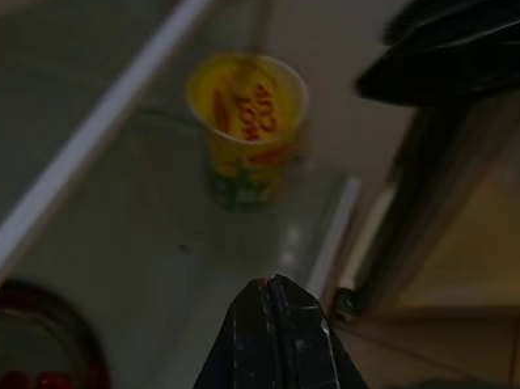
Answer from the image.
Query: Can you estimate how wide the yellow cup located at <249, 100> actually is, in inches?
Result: 2.7
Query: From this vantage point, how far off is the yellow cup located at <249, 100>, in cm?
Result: 36.4
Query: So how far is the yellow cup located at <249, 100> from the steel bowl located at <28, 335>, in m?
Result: 0.212
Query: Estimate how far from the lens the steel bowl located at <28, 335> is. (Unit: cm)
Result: 32.0
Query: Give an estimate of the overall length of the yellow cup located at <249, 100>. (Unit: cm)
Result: 11.4
